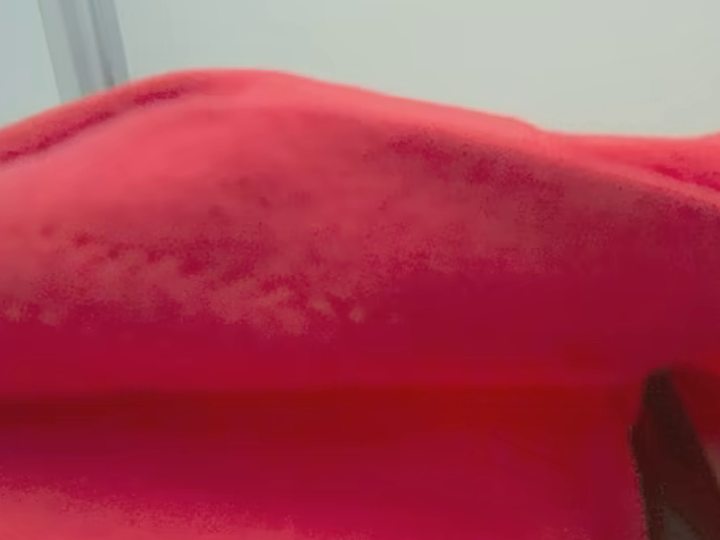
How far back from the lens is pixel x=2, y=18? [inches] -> 35.5 in
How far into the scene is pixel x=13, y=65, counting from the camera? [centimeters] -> 91.4 cm
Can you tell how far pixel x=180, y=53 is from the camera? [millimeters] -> 982 mm
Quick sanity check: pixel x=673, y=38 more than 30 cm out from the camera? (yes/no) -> Yes
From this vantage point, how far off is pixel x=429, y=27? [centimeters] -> 82.0 cm
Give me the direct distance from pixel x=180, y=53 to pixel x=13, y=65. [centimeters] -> 16.8 cm
